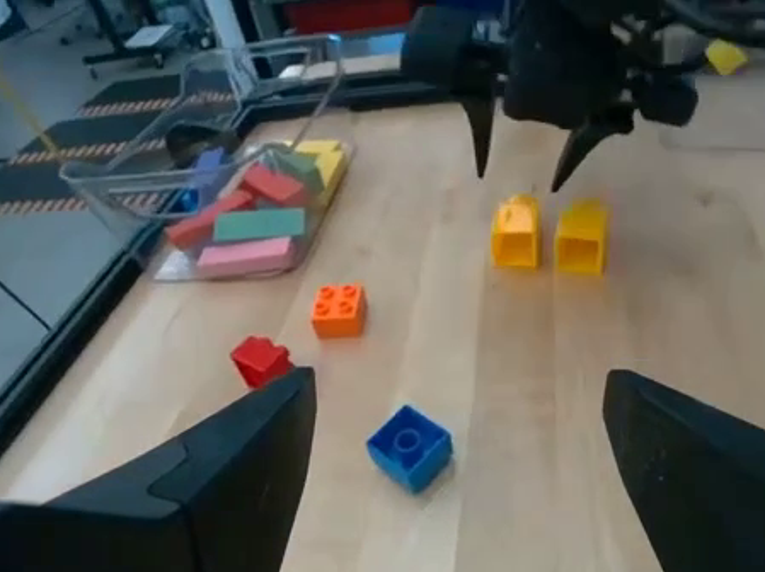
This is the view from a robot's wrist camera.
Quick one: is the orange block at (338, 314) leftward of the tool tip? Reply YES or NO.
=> YES.
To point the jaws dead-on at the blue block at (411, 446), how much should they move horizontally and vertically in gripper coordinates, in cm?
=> 1.2 cm left and 11.4 cm down.
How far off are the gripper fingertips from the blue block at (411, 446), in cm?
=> About 19.0 cm.
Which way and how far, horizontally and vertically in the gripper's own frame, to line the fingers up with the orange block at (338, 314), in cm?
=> 6.1 cm left and 7.6 cm down.
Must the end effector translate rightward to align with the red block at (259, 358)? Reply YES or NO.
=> NO.
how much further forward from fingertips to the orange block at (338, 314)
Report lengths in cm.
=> About 24.7 cm.
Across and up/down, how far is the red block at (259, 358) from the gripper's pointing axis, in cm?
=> 10.3 cm left and 8.8 cm down.
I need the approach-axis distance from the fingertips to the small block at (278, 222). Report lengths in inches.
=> About 13.7 in.
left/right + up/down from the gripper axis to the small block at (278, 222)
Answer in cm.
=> 12.1 cm left and 3.5 cm down.
